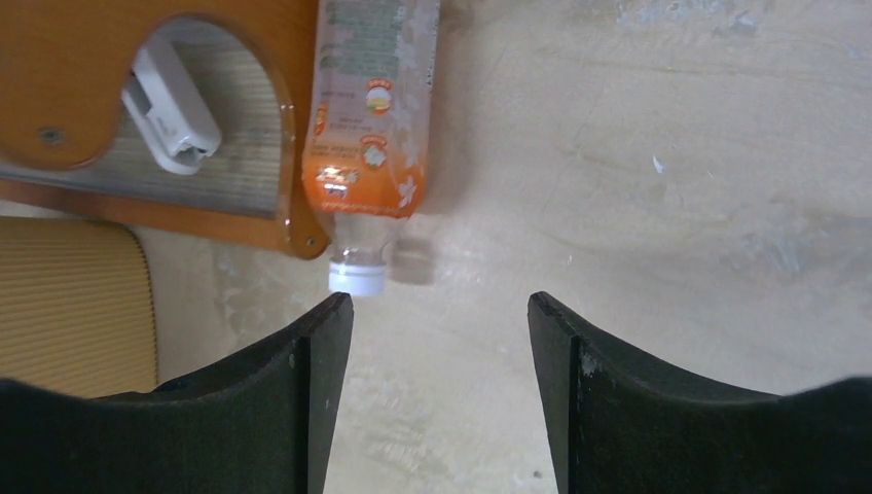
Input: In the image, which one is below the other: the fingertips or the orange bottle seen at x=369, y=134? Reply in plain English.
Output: The fingertips appear below the orange bottle seen at x=369, y=134 in the image.
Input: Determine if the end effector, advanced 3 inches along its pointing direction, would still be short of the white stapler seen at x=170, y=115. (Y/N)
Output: Y
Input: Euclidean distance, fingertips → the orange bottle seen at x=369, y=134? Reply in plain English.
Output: 3.8 inches away.
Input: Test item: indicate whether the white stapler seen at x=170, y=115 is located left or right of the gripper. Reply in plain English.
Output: left
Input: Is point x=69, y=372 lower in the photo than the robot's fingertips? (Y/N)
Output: Y.
